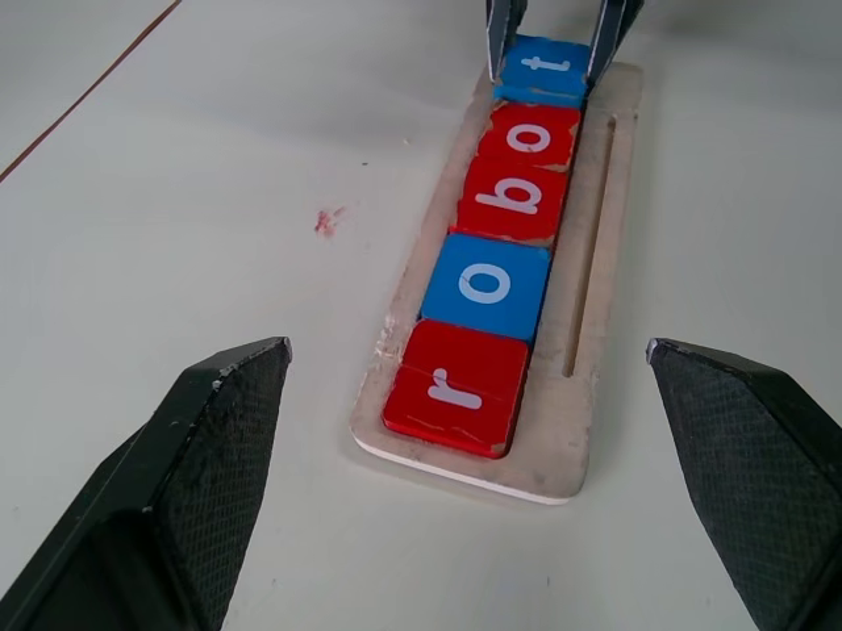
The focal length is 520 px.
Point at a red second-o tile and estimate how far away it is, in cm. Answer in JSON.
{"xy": [530, 134], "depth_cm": 17.7}
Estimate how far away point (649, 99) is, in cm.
18.8
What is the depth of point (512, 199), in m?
0.163
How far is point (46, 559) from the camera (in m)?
0.052
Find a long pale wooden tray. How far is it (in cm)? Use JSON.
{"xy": [545, 466], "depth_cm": 12.5}
